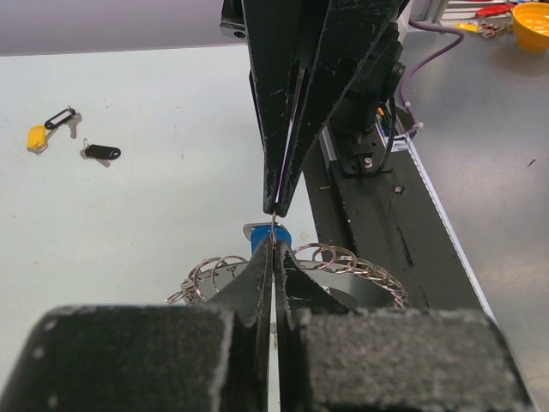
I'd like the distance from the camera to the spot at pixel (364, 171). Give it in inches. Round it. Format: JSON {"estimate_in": 18}
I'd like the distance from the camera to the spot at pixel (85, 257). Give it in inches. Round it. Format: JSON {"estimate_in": 15}
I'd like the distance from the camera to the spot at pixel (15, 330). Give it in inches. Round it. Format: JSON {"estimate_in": 13}
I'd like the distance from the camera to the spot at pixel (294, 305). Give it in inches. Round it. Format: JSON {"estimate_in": 3}
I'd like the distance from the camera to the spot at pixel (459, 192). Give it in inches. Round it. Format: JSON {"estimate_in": 18}
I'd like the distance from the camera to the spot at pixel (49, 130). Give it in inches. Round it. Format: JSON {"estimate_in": 19}
